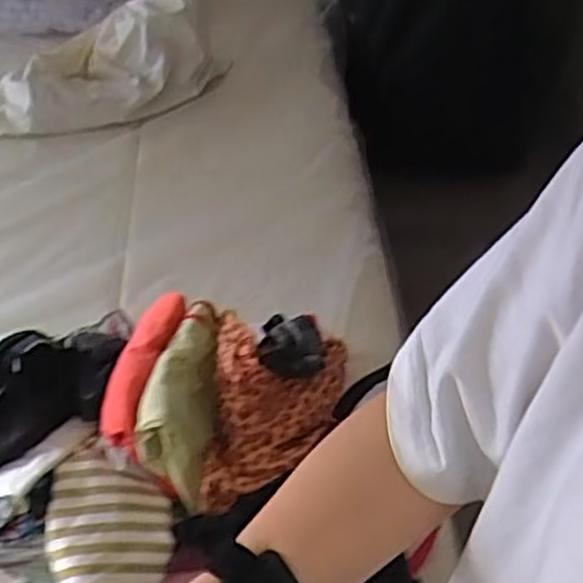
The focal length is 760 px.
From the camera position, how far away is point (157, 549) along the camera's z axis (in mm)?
871

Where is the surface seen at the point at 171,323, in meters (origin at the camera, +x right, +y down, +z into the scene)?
(-0.158, 0.042, 1.021)

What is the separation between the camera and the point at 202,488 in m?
0.907

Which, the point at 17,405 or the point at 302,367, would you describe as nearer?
the point at 17,405

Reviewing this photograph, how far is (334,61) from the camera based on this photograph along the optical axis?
200.6 centimetres

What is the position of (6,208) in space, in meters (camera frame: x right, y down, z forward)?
(-0.544, -0.158, 1.499)

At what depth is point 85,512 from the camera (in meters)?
0.882

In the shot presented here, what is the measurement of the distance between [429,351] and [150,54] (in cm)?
149.7

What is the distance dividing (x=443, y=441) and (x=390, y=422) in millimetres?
42

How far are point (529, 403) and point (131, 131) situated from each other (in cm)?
152.9

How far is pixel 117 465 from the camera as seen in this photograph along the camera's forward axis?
3.048 feet

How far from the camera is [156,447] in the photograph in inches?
35.36

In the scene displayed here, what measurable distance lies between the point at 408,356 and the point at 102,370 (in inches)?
24.31

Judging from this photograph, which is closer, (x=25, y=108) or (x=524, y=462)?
(x=524, y=462)

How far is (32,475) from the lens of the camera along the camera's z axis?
0.893 meters

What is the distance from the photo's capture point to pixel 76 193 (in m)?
1.558

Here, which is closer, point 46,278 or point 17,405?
point 17,405

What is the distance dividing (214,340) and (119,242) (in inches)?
20.94

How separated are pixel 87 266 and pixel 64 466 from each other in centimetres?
60.2

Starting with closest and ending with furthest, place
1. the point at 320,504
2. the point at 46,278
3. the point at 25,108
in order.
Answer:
1. the point at 320,504
2. the point at 46,278
3. the point at 25,108

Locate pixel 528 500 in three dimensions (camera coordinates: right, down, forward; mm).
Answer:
(109, 96, 343)

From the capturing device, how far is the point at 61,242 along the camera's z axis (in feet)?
4.773

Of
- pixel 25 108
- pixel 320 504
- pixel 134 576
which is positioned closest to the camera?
pixel 320 504
